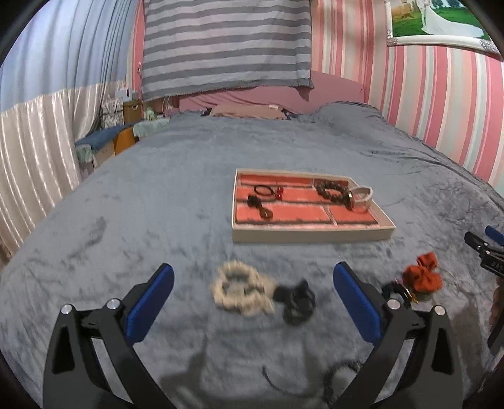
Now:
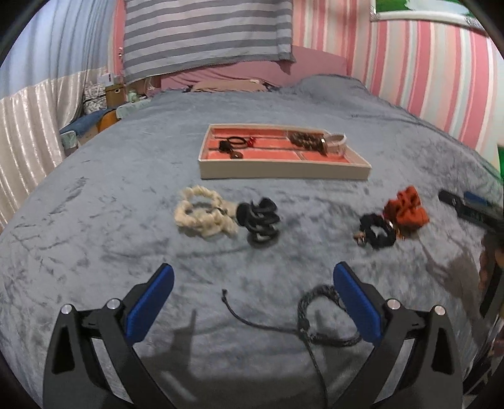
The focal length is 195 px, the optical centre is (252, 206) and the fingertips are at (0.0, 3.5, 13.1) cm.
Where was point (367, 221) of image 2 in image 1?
[388, 289]
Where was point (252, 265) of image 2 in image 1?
[288, 342]
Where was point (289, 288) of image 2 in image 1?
[319, 362]
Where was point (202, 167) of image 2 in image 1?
[235, 232]
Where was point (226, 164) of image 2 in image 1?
[260, 232]
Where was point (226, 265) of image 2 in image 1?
[265, 342]
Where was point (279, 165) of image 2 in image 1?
[312, 234]
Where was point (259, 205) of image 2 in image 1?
[297, 289]
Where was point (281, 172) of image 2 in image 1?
[312, 238]
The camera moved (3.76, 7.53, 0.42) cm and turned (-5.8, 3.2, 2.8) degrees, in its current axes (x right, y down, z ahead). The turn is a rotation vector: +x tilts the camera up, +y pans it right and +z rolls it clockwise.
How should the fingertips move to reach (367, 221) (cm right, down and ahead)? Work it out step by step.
Match in image 1: (388, 289)
Lens distortion: too large to triangulate
Depth: about 23.9 cm
Right of the camera: about 16.1 cm
Down from the camera: about 2.0 cm
From the fingertips = (right, down, depth) - fingertips = (16.1, 2.0, 23.9) - (0.0, 3.5, 13.1) = (16.1, -1.5, 10.8) cm
If I closed now, would that point be between the fingertips? no
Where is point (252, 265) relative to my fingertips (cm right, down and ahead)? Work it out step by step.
Match in image 1: (288, 342)
Lens distortion: too large to triangulate
Depth: about 19.5 cm
Right of the camera: about 0.0 cm
Down from the camera: about 6.1 cm
From the fingertips = (right, down, depth) - fingertips = (0.0, 6.1, 19.5) - (0.0, 3.5, 13.1) = (0.0, 2.6, 6.4) cm
If I closed now, would that point be between the fingertips? no
